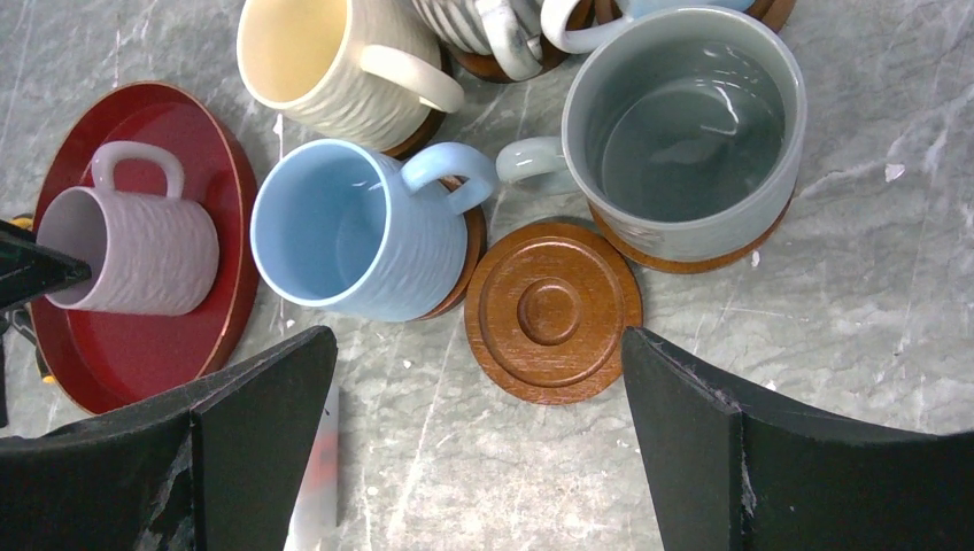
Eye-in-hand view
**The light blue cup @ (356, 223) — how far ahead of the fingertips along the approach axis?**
approximately 16.8 cm

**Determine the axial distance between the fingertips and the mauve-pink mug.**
approximately 17.5 cm

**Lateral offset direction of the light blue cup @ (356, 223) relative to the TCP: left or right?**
left

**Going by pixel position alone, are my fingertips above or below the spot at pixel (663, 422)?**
above

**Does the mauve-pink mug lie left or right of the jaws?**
left

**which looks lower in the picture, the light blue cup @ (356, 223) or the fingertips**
the fingertips

